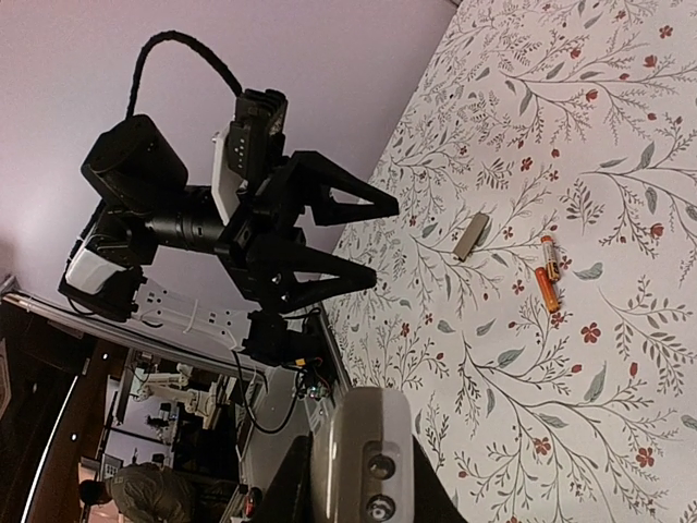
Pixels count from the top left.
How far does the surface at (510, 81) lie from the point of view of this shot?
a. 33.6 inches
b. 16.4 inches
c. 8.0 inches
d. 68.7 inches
b
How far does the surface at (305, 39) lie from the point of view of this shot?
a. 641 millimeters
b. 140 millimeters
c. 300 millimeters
a
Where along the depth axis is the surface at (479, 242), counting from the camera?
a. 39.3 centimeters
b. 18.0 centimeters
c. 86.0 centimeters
a
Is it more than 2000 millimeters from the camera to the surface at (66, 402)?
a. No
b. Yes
b
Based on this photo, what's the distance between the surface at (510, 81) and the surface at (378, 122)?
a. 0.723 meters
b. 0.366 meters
b
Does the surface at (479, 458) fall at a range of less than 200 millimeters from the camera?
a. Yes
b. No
b
